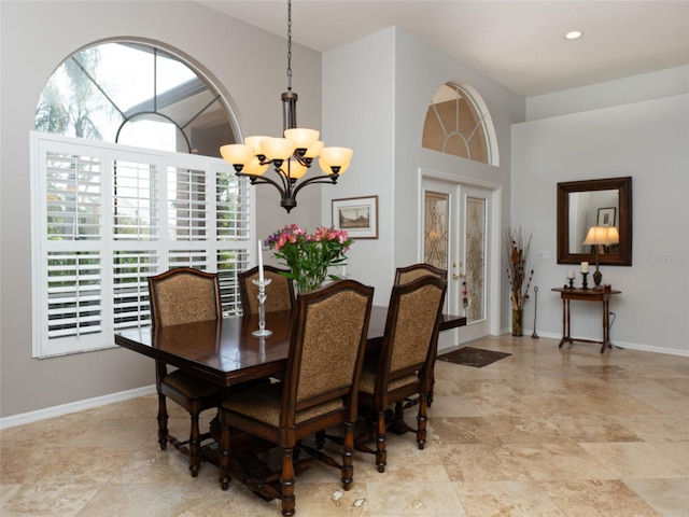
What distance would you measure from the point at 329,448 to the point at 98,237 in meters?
2.21

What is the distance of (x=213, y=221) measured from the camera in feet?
13.8

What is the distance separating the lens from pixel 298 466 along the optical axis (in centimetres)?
238

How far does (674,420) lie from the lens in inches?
129

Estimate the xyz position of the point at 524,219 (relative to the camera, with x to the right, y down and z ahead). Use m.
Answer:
(2.33, -0.51, 6.26)

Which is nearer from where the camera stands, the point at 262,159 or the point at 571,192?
the point at 262,159

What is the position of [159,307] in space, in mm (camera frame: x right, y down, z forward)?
(-1084, 288, 2848)

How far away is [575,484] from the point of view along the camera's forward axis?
7.93 feet

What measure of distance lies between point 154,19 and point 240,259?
2.05m

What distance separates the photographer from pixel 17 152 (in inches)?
123

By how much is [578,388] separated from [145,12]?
455cm

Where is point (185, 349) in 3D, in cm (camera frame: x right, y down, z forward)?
(-75, 43, 229)

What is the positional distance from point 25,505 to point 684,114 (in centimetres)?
634

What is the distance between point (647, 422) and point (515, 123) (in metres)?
4.25

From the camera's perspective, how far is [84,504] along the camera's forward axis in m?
2.24

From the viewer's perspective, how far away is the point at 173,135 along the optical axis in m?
4.01

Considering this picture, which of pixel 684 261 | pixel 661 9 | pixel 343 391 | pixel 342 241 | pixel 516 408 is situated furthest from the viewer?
pixel 684 261

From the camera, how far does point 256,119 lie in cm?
447

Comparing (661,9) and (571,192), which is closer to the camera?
(661,9)

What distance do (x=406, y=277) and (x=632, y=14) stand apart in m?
3.11

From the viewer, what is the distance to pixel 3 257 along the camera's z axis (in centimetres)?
310

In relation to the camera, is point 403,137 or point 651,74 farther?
point 651,74

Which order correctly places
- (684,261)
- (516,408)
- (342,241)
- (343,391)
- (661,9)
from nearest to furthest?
1. (343,391)
2. (342,241)
3. (516,408)
4. (661,9)
5. (684,261)
